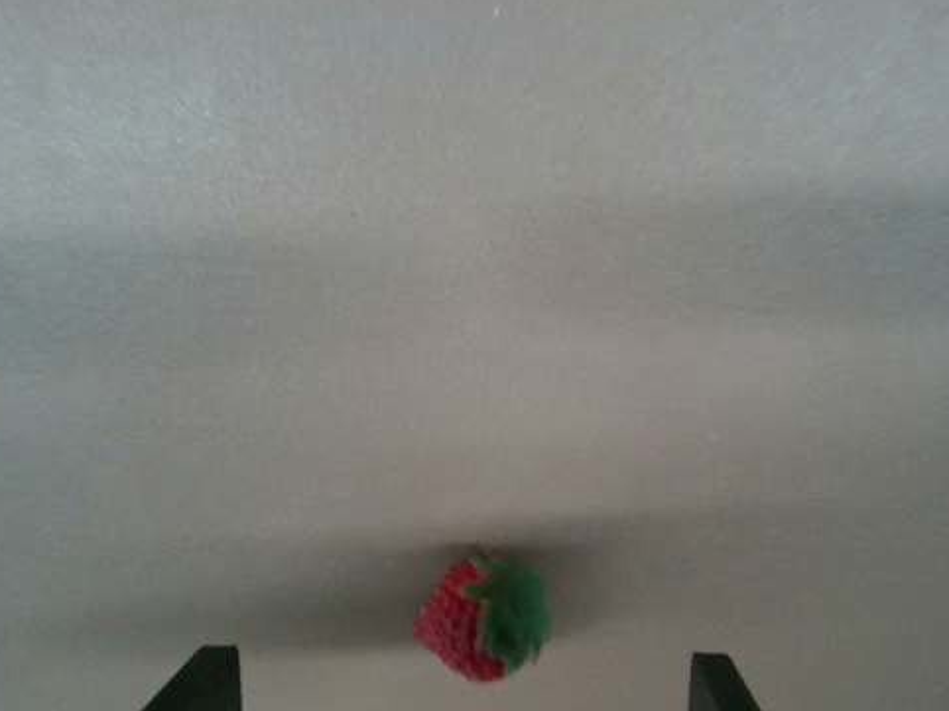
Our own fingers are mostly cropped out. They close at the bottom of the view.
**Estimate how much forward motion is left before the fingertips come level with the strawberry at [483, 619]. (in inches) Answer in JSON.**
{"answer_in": 1.0}

